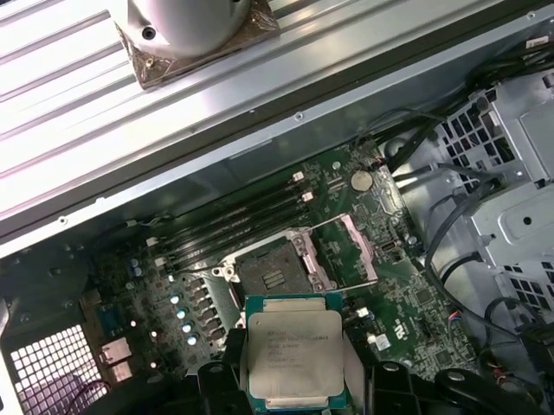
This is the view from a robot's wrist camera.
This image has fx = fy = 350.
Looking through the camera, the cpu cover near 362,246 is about 32.1 cm away.
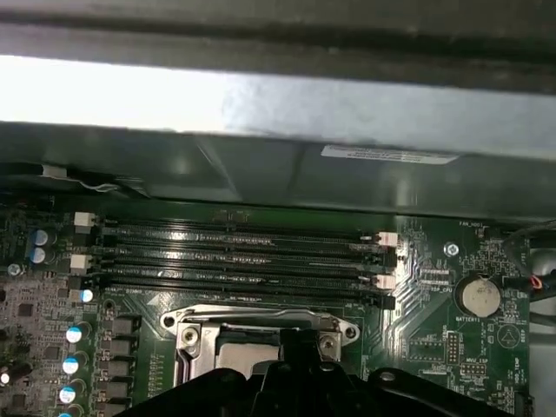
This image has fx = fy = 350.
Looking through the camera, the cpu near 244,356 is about 16.9 cm away.
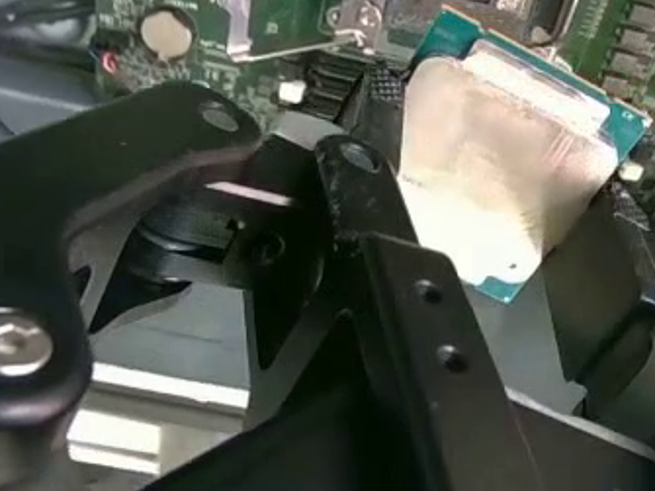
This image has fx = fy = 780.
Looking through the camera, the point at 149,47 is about 33.0 cm away.
